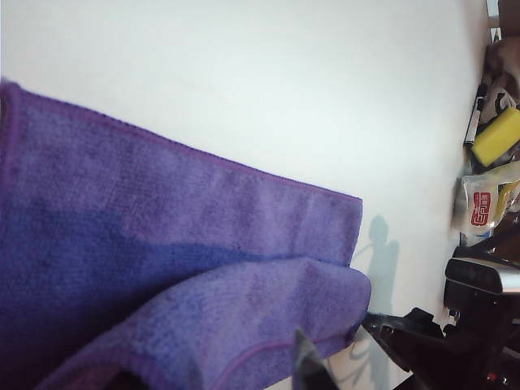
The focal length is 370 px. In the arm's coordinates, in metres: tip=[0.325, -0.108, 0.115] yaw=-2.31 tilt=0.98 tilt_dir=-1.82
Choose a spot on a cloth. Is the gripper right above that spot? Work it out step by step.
Cloth: at (116, 211)
Where the gripper would land: (73, 275)
Offset right in the picture ≈ 0.016 m
Offset up in the picture ≈ 0.024 m
Picture right, in the arm's axes = (cos(yaw), sin(yaw)) = (cos(-2.31), sin(-2.31)) = (-0.674, -0.739)
Picture up, in the arm's axes = (-sin(yaw), cos(yaw)) = (0.739, -0.674)
Move = offset right × picture right + offset up × picture up = 0.016 × (-0.674, -0.739) + 0.024 × (0.739, -0.674) = (0.007, -0.028) m
Target = tip + move = (0.325, -0.108) + (0.007, -0.028) = (0.332, -0.136) m
Length of the move = √(0.007² + (-0.028)²) = 0.029 m
Lined up (within 0.02 m)? 0.029 ≥ 0.02, so no
